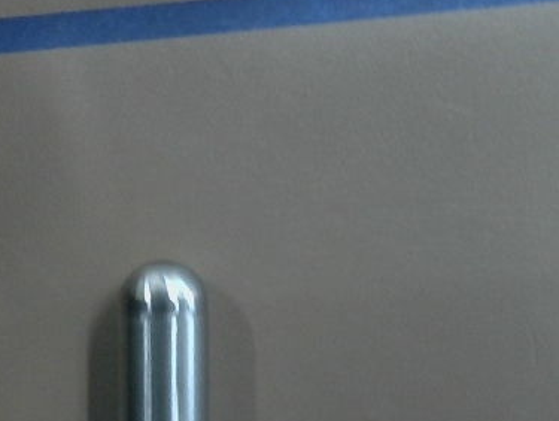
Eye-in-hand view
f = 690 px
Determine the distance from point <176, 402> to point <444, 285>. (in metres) 0.082
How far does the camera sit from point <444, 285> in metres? 0.203
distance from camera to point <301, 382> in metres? 0.203
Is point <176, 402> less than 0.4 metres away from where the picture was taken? yes
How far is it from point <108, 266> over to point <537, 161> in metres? 0.126
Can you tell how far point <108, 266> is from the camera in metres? 0.197
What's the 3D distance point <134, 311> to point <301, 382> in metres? 0.055
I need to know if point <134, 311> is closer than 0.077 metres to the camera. no
